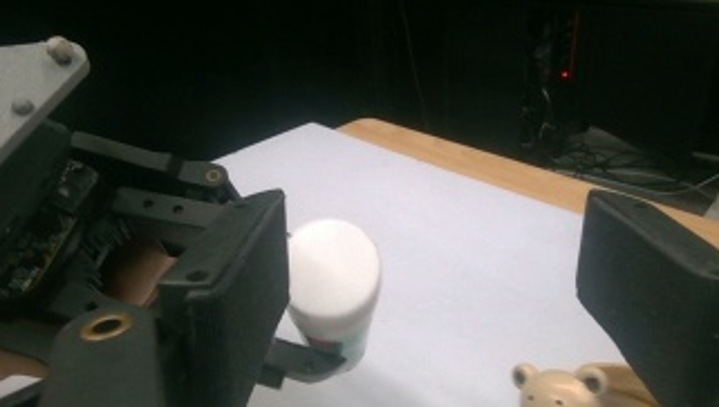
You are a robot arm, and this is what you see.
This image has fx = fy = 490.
Tell me if the wooden bear @ (556,403) is beyond 0.3 m from the camera. Answer in JSON.
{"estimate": false}
Quick check: how far is the spot at pixel (386,99) from the spot at pixel (236,300) (metres)? Round it. Answer in JSON.
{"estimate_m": 1.5}
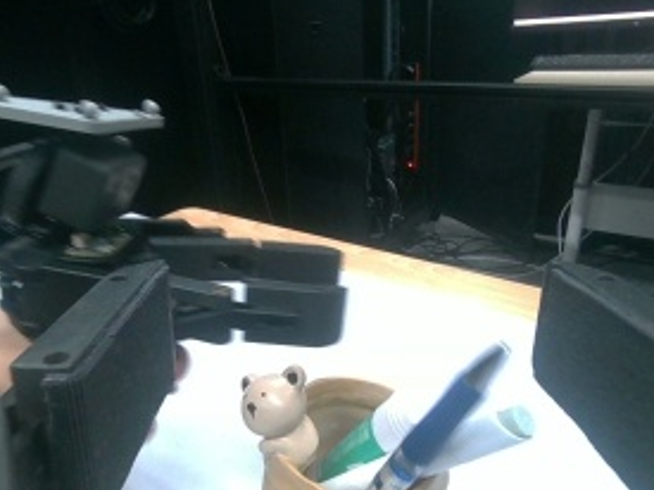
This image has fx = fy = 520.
Tell me if the spot at pixel (167,39) is beyond 3 m from the camera. Answer in JSON.
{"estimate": false}
Quick check: how far is the spot at pixel (167,39) from the spot at pixel (365,82) (metres)? Round it. Answer in JSON.
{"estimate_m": 0.6}
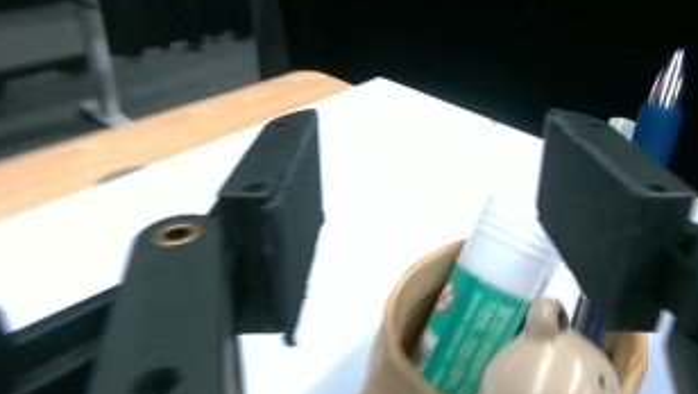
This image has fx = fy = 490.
Tell me if the spot at pixel (293,297) is beyond 0.04 m from the camera. Answer in JSON.
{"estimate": true}
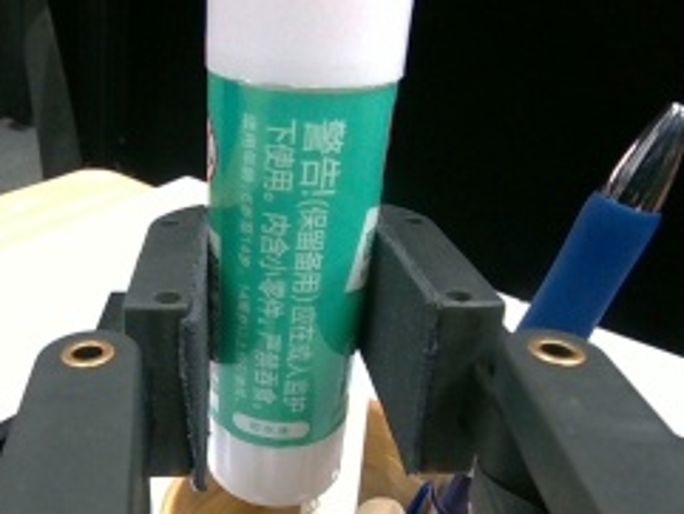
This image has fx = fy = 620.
Tell me if the glue stick @ (296,231) is beyond 0.043 m from the camera. Answer in JSON.
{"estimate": true}
